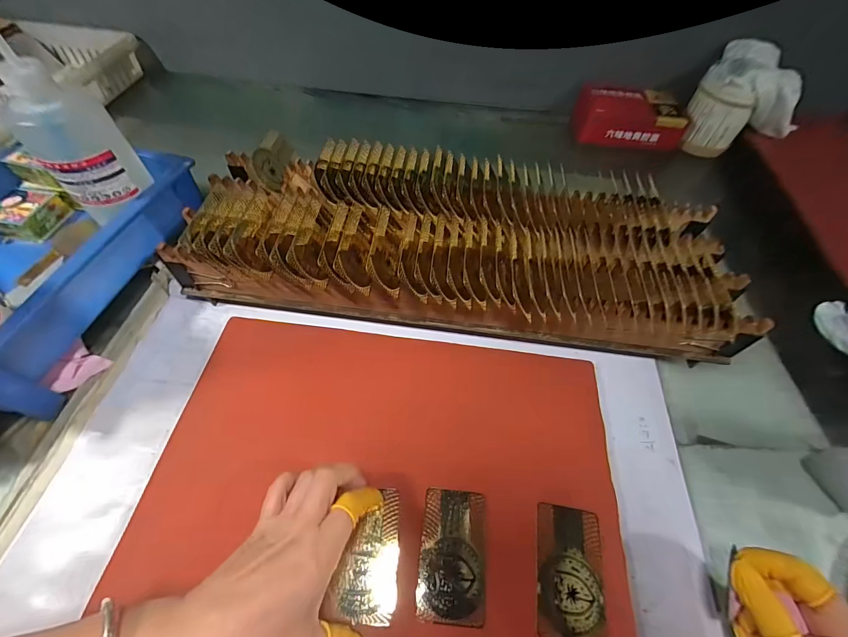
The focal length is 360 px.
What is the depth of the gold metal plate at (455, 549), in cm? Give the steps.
Edge pixels: (453, 490), (449, 625)
Physical size ≈ 10.3 cm
Size in pixels = √((453 - 449)² + (625 - 490)²) = 135 px
Distance = focal length × physical size / size in pixels = 360 × 10.3 / 135 = 27.5 cm
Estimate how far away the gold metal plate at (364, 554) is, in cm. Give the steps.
Edge pixels: (391, 488), (353, 627)
Physical size ≈ 10.9 cm
Size in pixels = √((391 - 353)² + (627 - 488)²) = 144 px
Distance = focal length × physical size / size in pixels = 360 × 10.9 / 144 = 27.2 cm
